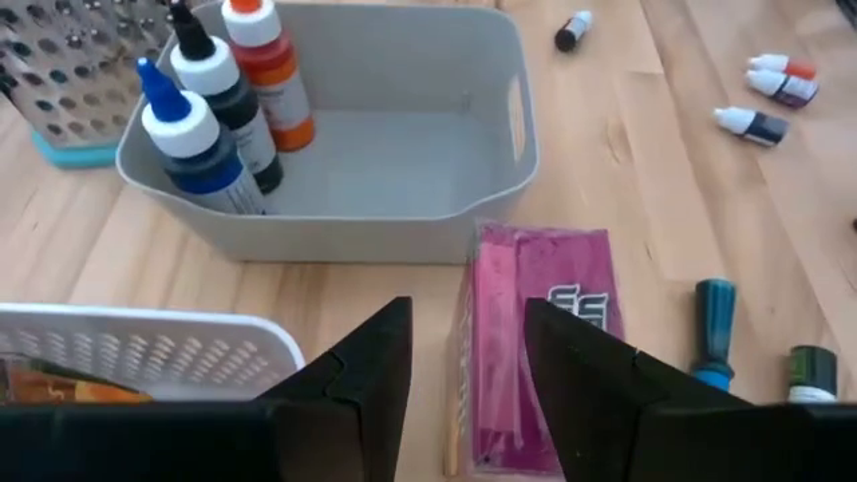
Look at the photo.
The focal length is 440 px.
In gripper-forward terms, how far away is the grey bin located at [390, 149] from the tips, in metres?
Approx. 0.212 m.
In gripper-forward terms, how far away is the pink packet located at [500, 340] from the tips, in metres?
Approx. 0.007 m.
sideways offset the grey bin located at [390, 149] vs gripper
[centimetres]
From here, 4.0 cm to the left.
